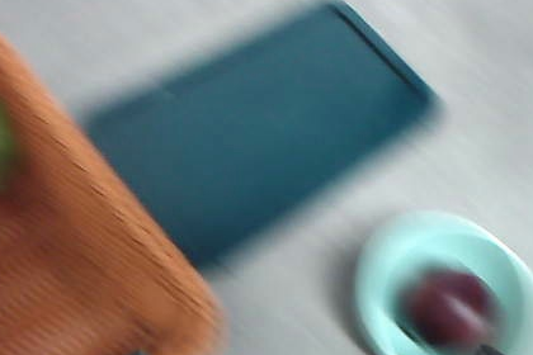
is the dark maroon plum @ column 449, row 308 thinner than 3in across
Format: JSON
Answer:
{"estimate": true}
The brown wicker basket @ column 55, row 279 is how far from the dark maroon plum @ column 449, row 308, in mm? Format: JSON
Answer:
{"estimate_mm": 255}
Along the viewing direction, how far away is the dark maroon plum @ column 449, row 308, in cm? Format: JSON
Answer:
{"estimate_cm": 37.5}
